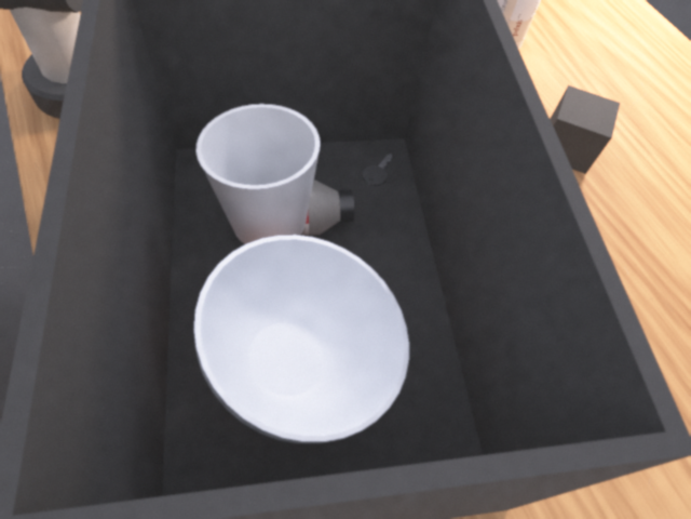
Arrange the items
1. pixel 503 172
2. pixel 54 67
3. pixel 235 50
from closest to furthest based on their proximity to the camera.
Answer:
pixel 503 172
pixel 235 50
pixel 54 67

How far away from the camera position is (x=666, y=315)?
0.489m

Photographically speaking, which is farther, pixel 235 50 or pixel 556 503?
pixel 235 50

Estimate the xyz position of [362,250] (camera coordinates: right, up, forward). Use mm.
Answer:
(16, 9, 497)

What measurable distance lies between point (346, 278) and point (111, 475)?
0.187 meters

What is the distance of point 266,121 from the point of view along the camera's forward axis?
404 millimetres

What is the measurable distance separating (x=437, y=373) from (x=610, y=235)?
0.243 metres

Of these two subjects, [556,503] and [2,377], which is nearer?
[556,503]

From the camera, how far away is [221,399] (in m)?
0.287

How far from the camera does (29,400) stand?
196 mm

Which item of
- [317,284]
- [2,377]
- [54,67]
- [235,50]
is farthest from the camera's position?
[2,377]

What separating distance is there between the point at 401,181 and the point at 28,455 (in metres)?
0.421

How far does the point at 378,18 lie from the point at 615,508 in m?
0.432

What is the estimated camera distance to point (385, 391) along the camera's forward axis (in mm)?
333

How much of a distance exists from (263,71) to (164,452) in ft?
1.079

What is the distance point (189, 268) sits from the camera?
0.473 meters

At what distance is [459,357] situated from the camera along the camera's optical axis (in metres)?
0.447

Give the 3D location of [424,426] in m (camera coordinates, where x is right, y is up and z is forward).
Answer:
(0.063, -0.132, 0.417)

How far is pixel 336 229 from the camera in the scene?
0.507m

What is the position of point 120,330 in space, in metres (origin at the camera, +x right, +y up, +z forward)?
(-0.133, -0.042, 0.310)

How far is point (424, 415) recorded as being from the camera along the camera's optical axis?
42.2cm

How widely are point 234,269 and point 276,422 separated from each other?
100 millimetres

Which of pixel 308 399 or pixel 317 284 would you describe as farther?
pixel 317 284
